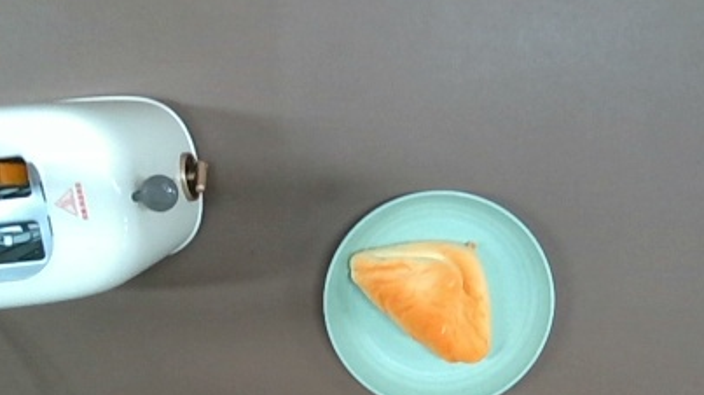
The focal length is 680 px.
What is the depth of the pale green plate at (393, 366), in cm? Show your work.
Real size ≈ 20.2 cm
Edges: (324, 301), (554, 301)
Size in pixels = 554 - 324 = 230 px
Distance = focal length × real size / size in pixels = 680 × 20.2 / 230 = 59.7 cm
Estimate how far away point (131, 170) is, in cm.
44.0
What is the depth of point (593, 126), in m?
0.577
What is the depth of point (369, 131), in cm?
57.6
